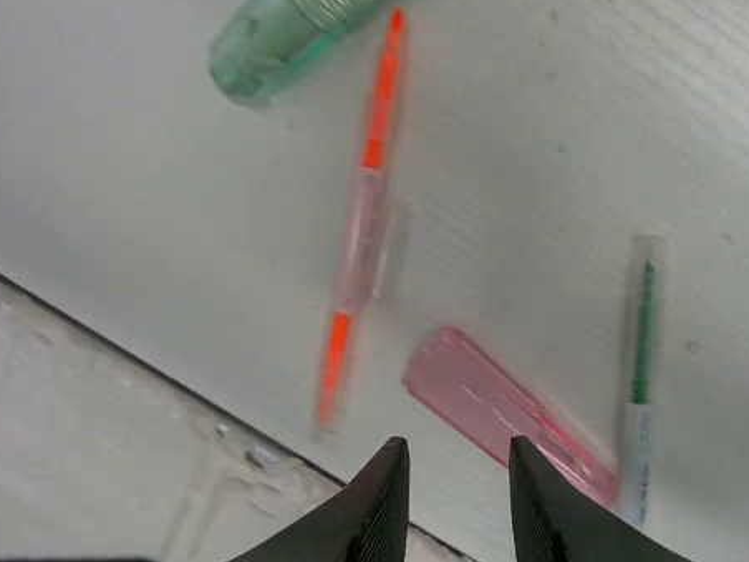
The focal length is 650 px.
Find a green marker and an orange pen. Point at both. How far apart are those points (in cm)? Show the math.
Green marker: at (642, 322), depth ≈ 20.8 cm
Orange pen: at (362, 251), depth ≈ 21.2 cm
Offset in the image plane ≈ 9.3 cm
Depth offset = 21.2 - 20.8 = 0.4 cm
Straight-line distance = √(offset in the image plane² + depth offset²) = √(9.3² + 0.4²) = 9.3 cm
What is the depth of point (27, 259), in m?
0.24
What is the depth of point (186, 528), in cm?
26.3
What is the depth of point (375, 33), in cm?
19.2
